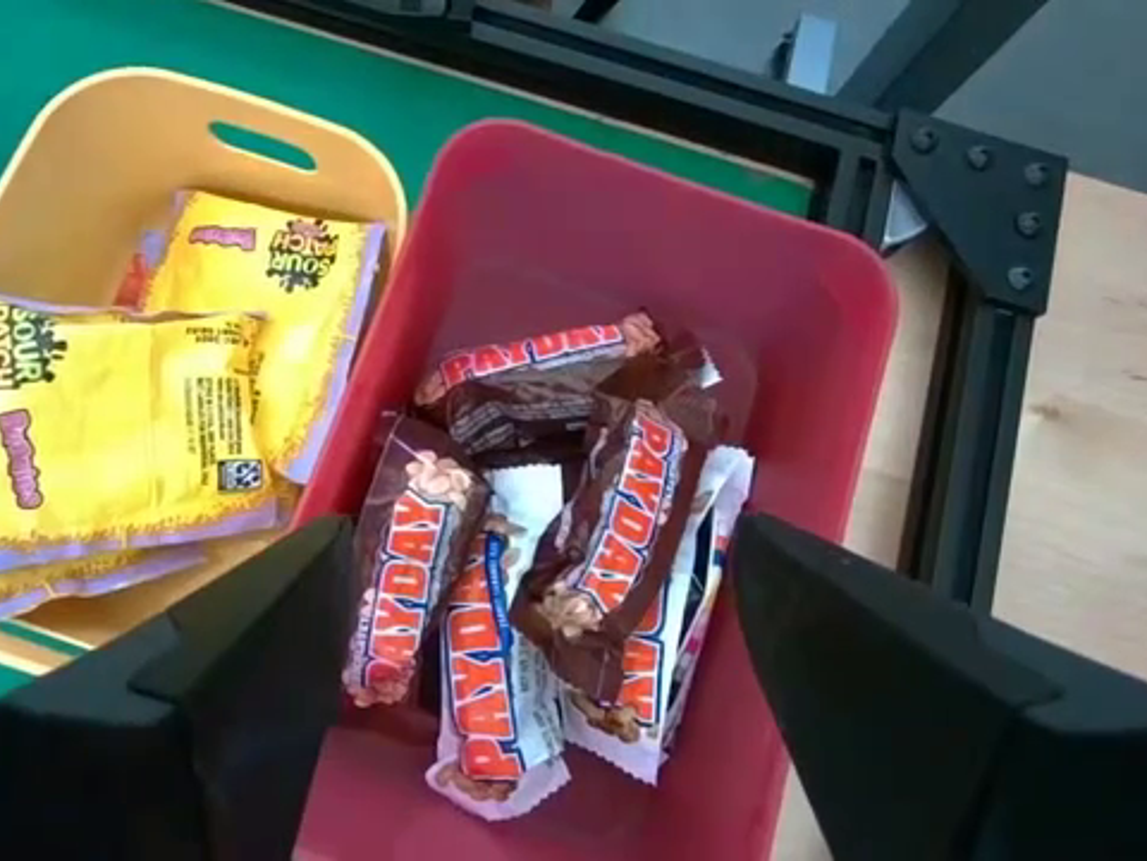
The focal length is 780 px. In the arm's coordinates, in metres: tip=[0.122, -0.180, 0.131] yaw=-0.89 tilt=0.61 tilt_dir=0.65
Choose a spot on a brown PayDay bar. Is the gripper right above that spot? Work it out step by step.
Brown PayDay bar: at (426, 503)
Going straight down, the gripper lands at: (497, 595)
Offset right in the picture: about -0.020 m
Offset up in the picture: about 0.024 m
Picture right, in the arm's axes = (cos(yaw), sin(yaw)) = (cos(-0.89), sin(-0.89)) = (0.629, -0.777)
Picture up, in the arm's axes = (-sin(yaw), cos(yaw)) = (0.777, 0.629)
Move = offset right * picture right + offset up * picture up = -0.020 * (0.629, -0.777) + 0.024 * (0.777, 0.629) = (0.006, 0.031) m
Target = tip + move = (0.122, -0.180) + (0.006, 0.031) = (0.128, -0.149) m
Distance to move = sqrt(0.006^2 + 0.031^2) = 0.032 m
Lined up (within 0.02 m)? 0.032 >= 0.02, so no
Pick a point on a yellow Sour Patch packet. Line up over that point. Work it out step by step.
Yellow Sour Patch packet: at (106, 395)
Going straight down, the gripper lands at: (497, 595)
Offset right in the picture: about -0.103 m
Offset up in the picture: about 0.050 m
Picture right, in the arm's axes = (cos(yaw), sin(yaw)) = (cos(-0.89), sin(-0.89)) = (0.629, -0.777)
Picture up, in the arm's axes = (-sin(yaw), cos(yaw)) = (0.777, 0.629)
Move = offset right * picture right + offset up * picture up = -0.103 * (0.629, -0.777) + 0.050 * (0.777, 0.629) = (-0.026, 0.111) m
Target = tip + move = (0.122, -0.180) + (-0.026, 0.111) = (0.096, -0.069) m
Distance to move = sqrt((-0.026)^2 + 0.111^2) = 0.114 m
Already lined up (within 0.02 m)? 0.114 >= 0.02, so no
